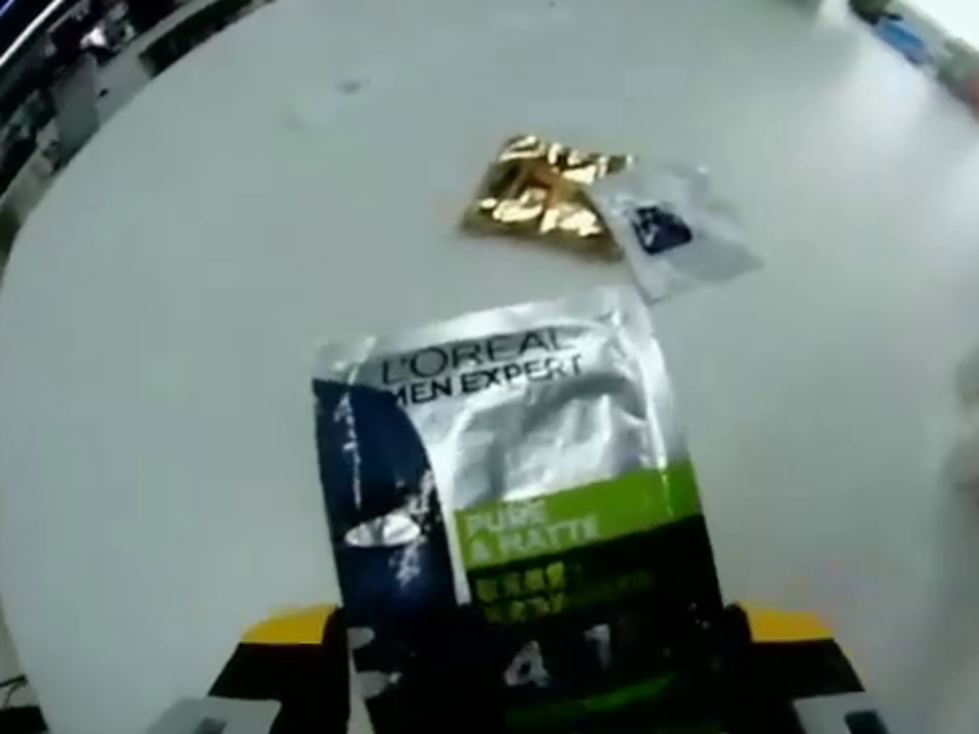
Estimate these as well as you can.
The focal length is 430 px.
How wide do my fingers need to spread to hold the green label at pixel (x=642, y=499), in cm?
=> 1.8
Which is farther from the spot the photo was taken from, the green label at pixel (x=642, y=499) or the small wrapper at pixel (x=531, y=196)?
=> small wrapper
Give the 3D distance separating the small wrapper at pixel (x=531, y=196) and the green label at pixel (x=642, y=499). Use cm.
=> 12.6
